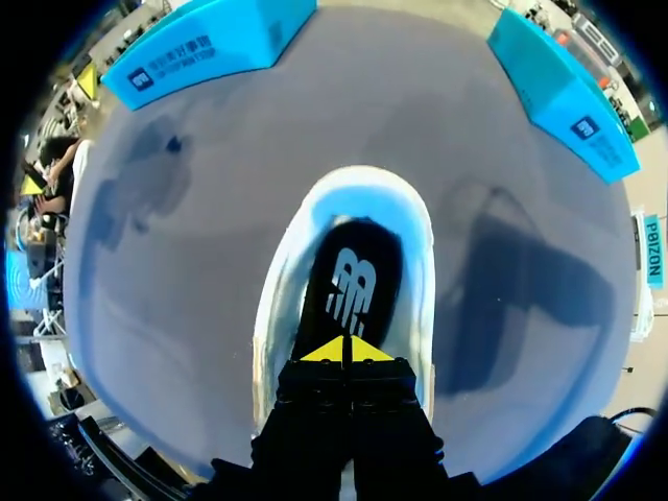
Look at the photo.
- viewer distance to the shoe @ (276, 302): 10 cm
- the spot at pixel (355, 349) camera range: 9 cm
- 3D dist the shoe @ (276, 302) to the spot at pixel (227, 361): 14 cm
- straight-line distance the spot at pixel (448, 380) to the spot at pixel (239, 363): 20 cm
